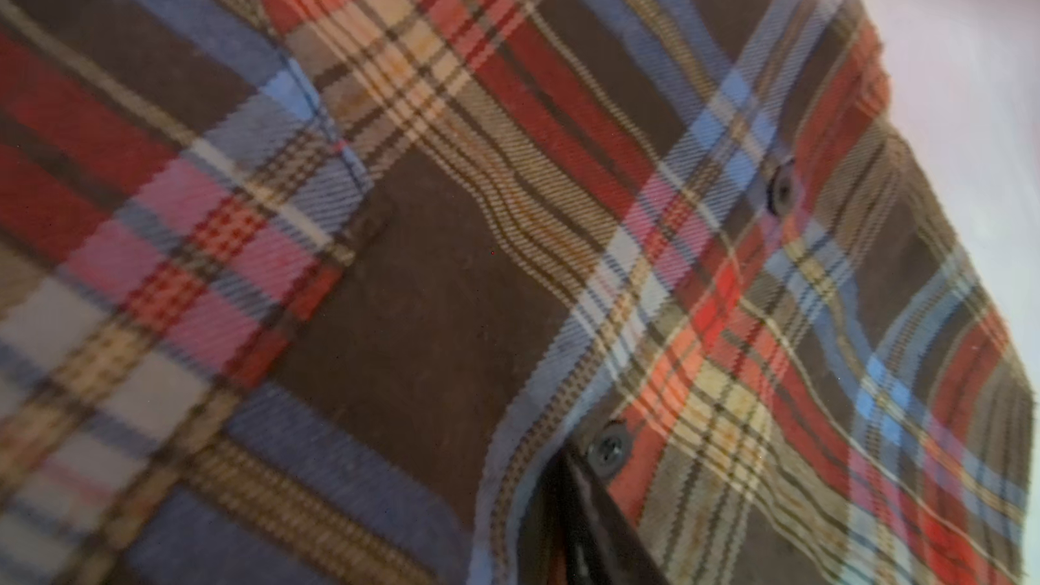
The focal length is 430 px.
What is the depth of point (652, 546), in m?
0.110
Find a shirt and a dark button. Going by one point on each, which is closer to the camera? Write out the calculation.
Shirt: pixel (358, 181), depth ≈ 7.5 cm
Dark button: pixel (781, 197), depth ≈ 12.7 cm
Compare the depths: 7.5 < 12.7
Closer: shirt
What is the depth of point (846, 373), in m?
0.150
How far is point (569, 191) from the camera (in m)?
0.098
